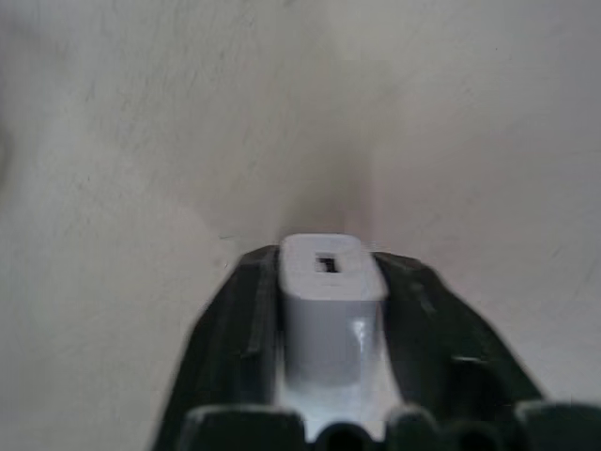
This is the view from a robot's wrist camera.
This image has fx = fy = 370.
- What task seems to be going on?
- Gripping or moving a small object
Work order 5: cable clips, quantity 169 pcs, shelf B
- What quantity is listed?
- 169 pcs
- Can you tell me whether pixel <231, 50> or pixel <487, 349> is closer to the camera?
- Pixel <487, 349>
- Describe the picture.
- A blurry close-up shows a dark gripper around a small, glossy white block with a dark rectangular opening on top, against a plain pale surface.
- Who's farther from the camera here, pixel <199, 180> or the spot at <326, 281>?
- Pixel <199, 180>
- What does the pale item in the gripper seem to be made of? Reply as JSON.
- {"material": "plastic"}
